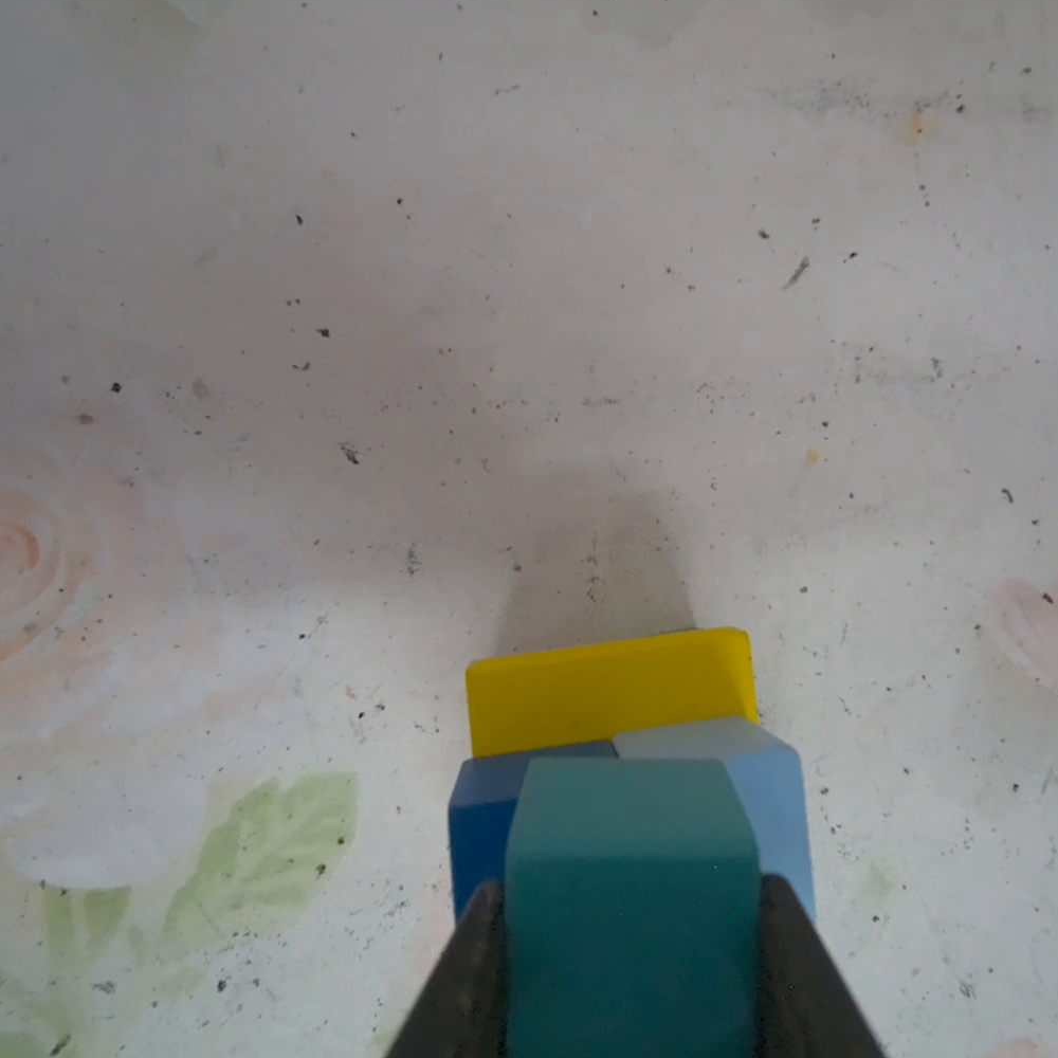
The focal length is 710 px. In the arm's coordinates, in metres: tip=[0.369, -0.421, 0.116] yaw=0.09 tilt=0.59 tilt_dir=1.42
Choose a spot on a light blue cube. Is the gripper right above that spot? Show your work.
Light blue cube: at (761, 765)
Where the gripper would land: (628, 932)
Offset right in the image ≈ 0.027 m
Offset up in the image ≈ 0.015 m
Image right, in the arm's axes = (cos(yaw), sin(yaw)) = (cos(0.09), sin(0.09)) = (0.996, 0.090)
Image up, in the arm's axes = (-sin(yaw), cos(yaw)) = (-0.090, 0.996)
Move = offset right × image right + offset up × image up = 0.027 × (0.996, 0.090) + 0.015 × (-0.090, 0.996) = (0.026, 0.017) m
Target = tip + move = (0.369, -0.421) + (0.026, 0.017) = (0.395, -0.404) m
Distance to move = √(0.026² + 0.017²) = 0.031 m
Lined up (within 0.02 m)? 0.031 ≥ 0.02, so no
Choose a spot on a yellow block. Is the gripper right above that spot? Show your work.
Yellow block: at (570, 694)
Where the gripper would land: (628, 932)
Offset right in the image ≈ -0.003 m
Offset up in the image ≈ 0.023 m
Image right, in the arm's axes = (cos(yaw), sin(yaw)) = (cos(0.09), sin(0.09)) = (0.996, 0.090)
Image up, in the arm's axes = (-sin(yaw), cos(yaw)) = (-0.090, 0.996)
Move = offset right × image right + offset up × image up = -0.003 × (0.996, 0.090) + 0.023 × (-0.090, 0.996) = (-0.005, 0.023) m
Target = tip + move = (0.369, -0.421) + (-0.005, 0.023) = (0.364, -0.398) m
Distance to move = √((-0.005)² + 0.023²) = 0.024 m
Lined up (within 0.02 m)? 0.024 ≥ 0.02, so no
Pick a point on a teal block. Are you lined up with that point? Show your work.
Teal block: at (634, 849)
Where the gripper would land: (628, 932)
Offset right in the image ≈ -0.001 m
Offset up in the image ≈ 0.013 m
Image right, in the arm's axes = (cos(yaw), sin(yaw)) = (cos(0.09), sin(0.09)) = (0.996, 0.090)
Image up, in the arm's axes = (-sin(yaw), cos(yaw)) = (-0.090, 0.996)
Move = offset right × image right + offset up × image up = -0.001 × (0.996, 0.090) + 0.013 × (-0.090, 0.996) = (-0.002, 0.013) m
Target = tip + move = (0.369, -0.421) + (-0.002, 0.013) = (0.367, -0.408) m
Distance to move = √((-0.002)² + 0.013²) = 0.013 m
Lined up (within 0.02 m)? 0.013 < 0.02, so yes
